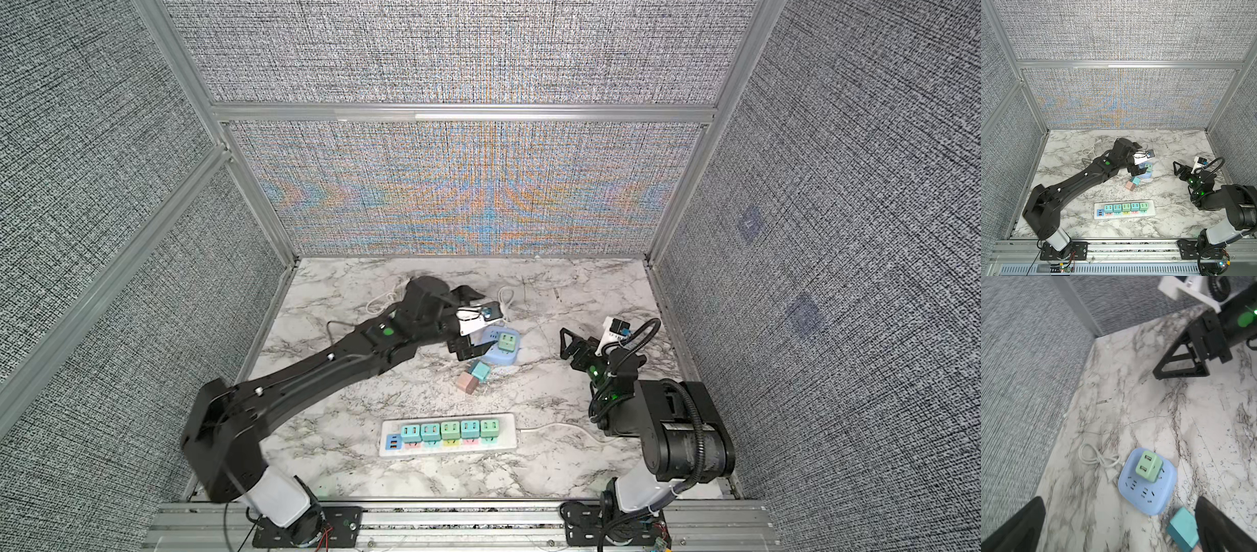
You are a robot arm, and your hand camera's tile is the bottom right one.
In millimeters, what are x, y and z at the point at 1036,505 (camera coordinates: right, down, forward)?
(-46, 48, 85)

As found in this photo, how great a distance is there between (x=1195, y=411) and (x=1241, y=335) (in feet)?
0.487

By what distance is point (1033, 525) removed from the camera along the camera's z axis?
81 mm

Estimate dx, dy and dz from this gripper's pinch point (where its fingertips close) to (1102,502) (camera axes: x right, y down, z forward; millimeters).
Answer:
(-35, 133, 248)

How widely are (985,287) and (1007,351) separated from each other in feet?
0.465

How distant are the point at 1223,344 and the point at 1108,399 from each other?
31.6cm

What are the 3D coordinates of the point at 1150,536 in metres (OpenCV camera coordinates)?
(0.057, 0.205, 0.271)

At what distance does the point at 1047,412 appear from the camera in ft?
1.756

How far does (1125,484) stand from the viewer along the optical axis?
30.2 centimetres

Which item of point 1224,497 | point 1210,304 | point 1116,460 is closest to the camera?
point 1210,304

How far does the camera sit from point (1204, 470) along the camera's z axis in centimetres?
27.3

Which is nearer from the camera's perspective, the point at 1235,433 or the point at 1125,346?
the point at 1235,433

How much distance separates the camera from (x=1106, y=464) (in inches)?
14.79

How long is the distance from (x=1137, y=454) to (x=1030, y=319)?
50.8 centimetres

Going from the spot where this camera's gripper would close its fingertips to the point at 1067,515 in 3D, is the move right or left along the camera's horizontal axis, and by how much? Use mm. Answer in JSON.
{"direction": "left", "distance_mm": 124}

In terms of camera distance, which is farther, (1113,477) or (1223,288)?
(1113,477)

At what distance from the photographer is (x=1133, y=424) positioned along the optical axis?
0.388 meters

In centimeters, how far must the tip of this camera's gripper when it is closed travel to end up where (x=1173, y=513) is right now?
23.0

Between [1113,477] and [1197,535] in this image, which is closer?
[1197,535]

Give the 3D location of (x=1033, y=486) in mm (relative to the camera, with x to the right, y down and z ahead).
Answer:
(-277, 222, 494)

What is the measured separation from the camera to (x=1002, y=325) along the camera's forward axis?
43.0 cm

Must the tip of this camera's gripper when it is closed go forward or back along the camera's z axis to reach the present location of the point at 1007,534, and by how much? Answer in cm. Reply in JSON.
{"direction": "back", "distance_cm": 2.9}

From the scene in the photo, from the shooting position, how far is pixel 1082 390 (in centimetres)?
55.4

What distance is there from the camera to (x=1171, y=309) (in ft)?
1.787

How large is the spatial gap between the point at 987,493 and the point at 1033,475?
116mm

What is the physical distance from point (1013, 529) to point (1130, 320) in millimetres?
690

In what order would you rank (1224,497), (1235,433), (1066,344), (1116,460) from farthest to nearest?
(1066,344), (1116,460), (1235,433), (1224,497)
